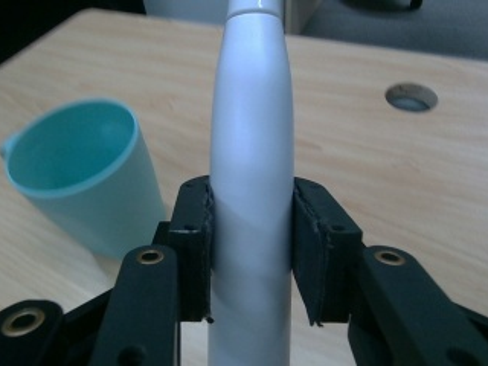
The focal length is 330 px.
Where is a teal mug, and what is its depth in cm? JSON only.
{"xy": [77, 156], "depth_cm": 26.2}
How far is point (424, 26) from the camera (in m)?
1.45
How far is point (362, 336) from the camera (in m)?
0.07
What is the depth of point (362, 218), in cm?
26.3
